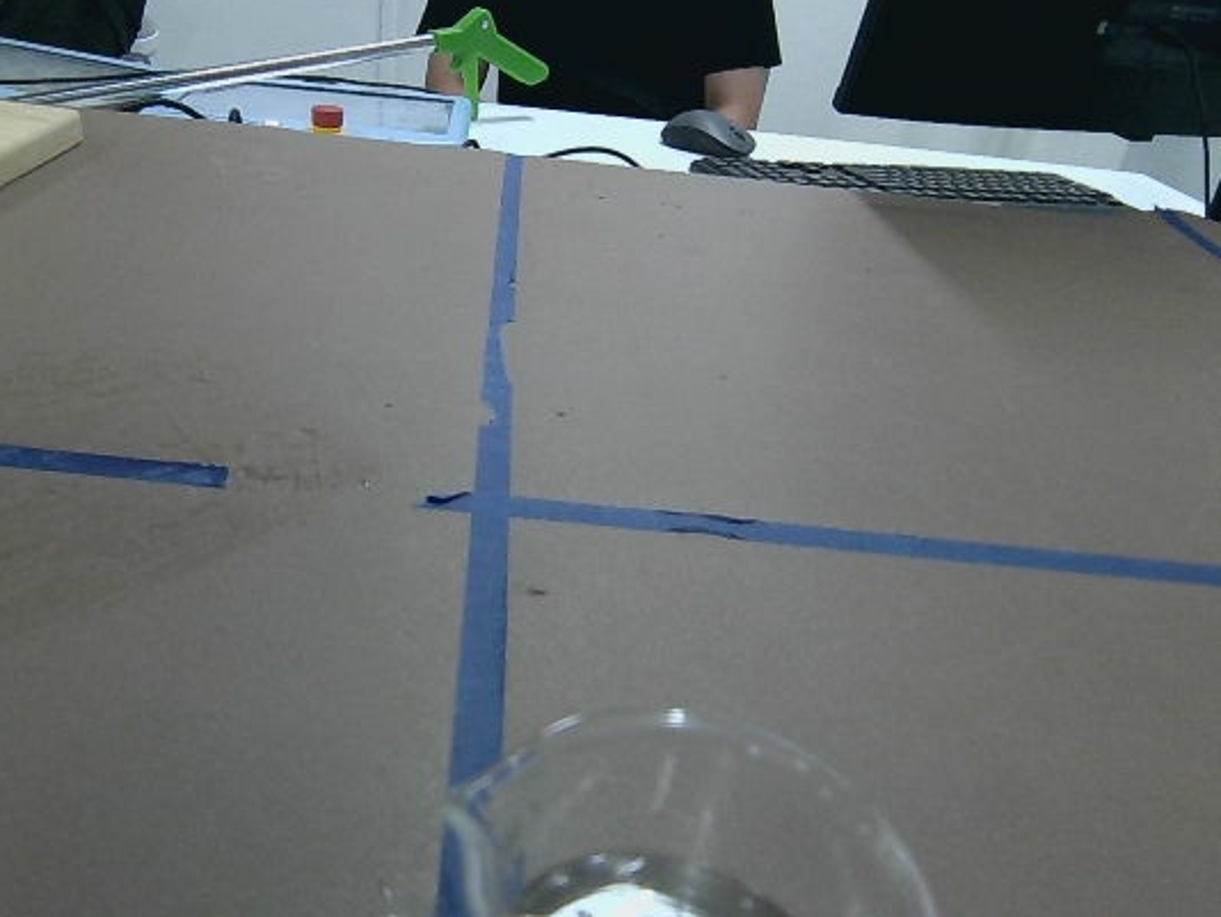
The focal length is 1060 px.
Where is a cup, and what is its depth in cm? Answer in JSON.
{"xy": [675, 831], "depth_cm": 19.1}
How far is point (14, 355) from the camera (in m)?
0.336
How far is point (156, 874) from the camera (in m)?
0.174
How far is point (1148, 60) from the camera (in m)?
0.726
